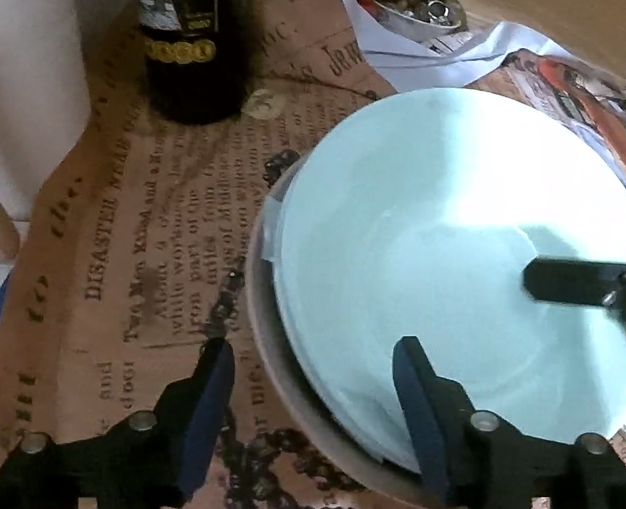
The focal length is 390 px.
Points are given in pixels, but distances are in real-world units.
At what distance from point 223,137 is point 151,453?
0.195 meters

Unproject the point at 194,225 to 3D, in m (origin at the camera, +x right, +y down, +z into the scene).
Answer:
(-0.059, -0.014, 0.187)

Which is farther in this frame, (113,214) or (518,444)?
(113,214)

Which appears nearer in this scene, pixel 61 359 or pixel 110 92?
pixel 61 359

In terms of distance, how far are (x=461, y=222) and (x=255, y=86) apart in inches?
6.57

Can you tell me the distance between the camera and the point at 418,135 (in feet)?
0.486

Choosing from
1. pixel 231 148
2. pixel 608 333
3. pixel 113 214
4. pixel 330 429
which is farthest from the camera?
pixel 231 148

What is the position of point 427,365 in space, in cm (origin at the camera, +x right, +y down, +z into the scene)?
(3.1, 3.0, 10.0)

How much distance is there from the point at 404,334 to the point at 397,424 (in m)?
0.046

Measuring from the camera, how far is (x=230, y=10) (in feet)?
0.585

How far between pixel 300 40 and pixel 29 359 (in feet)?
0.803

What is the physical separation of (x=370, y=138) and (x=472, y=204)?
62 millimetres

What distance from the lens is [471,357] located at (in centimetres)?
14.2

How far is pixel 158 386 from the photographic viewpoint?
0.473 ft

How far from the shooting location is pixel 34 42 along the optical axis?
10.4 centimetres

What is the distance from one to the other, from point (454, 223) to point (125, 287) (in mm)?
156

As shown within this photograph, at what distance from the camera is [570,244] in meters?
0.144

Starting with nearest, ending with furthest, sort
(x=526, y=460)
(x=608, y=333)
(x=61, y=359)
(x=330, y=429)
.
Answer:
1. (x=526, y=460)
2. (x=330, y=429)
3. (x=608, y=333)
4. (x=61, y=359)

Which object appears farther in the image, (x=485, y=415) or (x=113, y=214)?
(x=113, y=214)

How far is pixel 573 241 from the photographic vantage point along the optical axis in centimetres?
14.3

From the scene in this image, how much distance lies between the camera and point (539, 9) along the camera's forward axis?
361 millimetres

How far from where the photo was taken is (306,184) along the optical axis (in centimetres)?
12.1

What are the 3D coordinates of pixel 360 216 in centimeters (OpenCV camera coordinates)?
(1.8, -1.5, 14.7)
